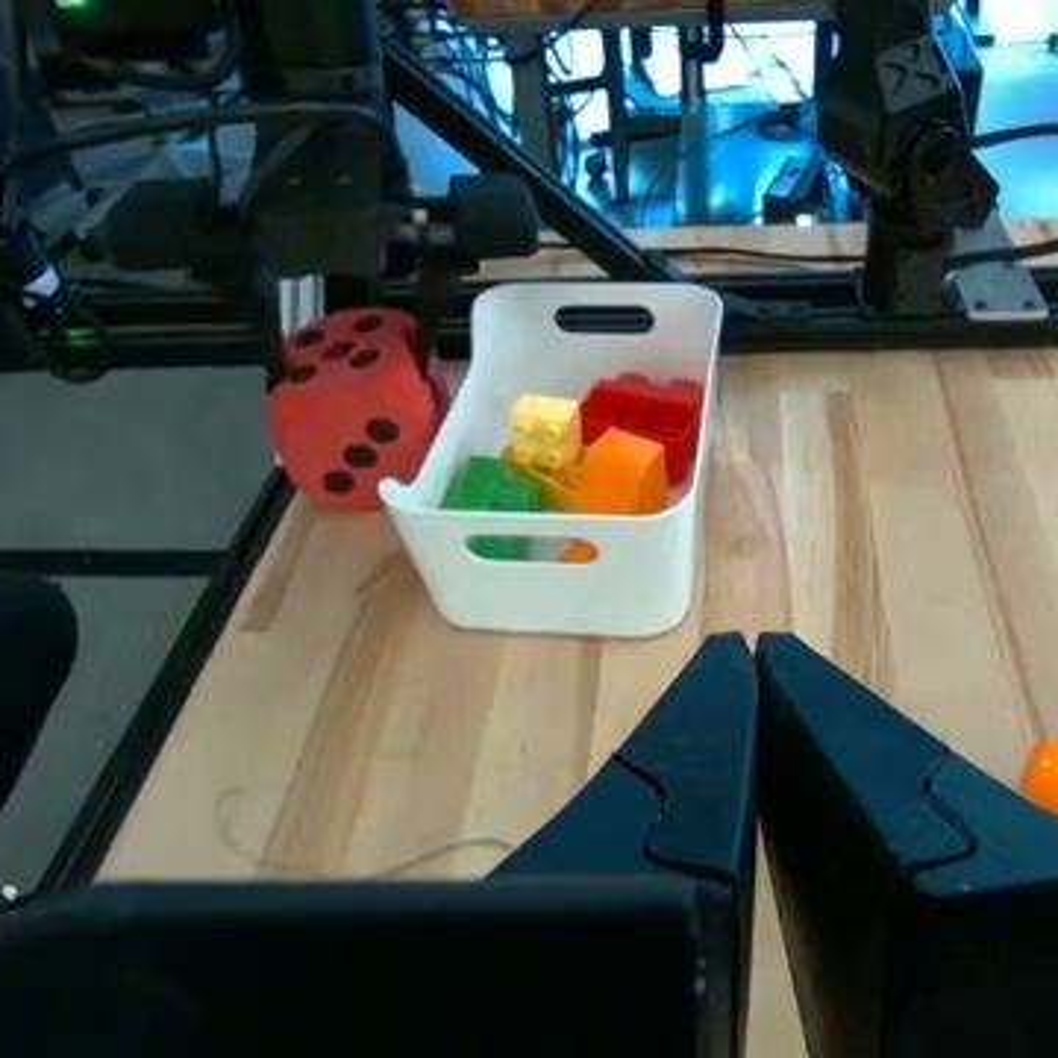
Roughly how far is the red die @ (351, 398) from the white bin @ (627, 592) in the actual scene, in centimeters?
Approximately 17.2 cm.
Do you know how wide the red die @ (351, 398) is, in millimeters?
My estimate is 86 mm.
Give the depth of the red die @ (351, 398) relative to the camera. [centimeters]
I'd estimate 46.6 cm.
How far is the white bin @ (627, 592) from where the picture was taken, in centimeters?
About 41.8 cm from the camera.
